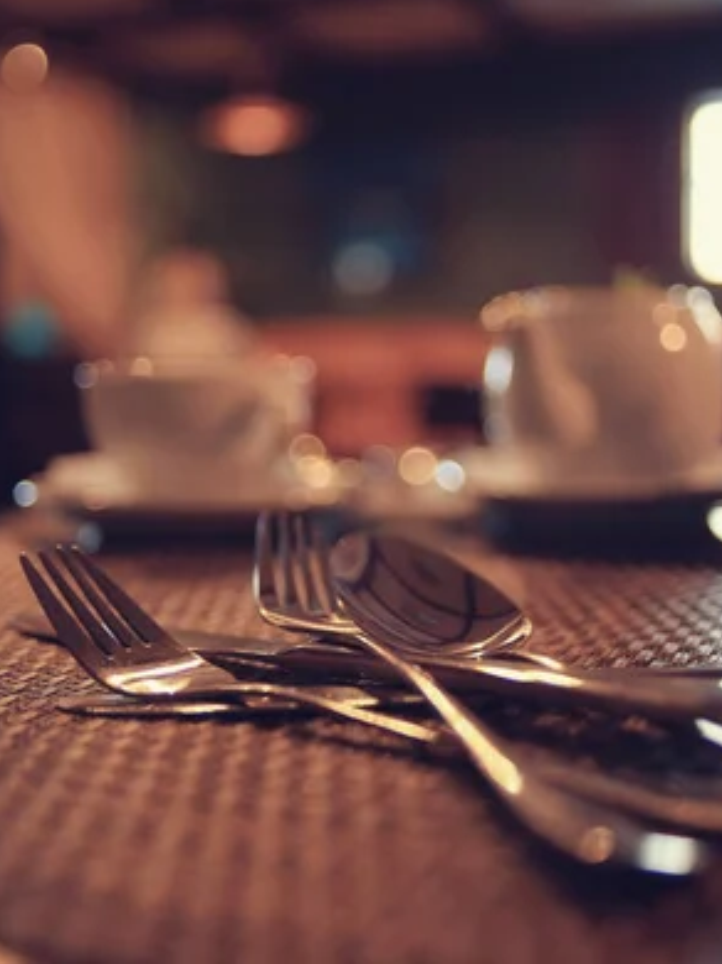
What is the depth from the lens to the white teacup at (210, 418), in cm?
77.4
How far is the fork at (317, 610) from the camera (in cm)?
25.0
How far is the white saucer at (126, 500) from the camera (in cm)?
76.3
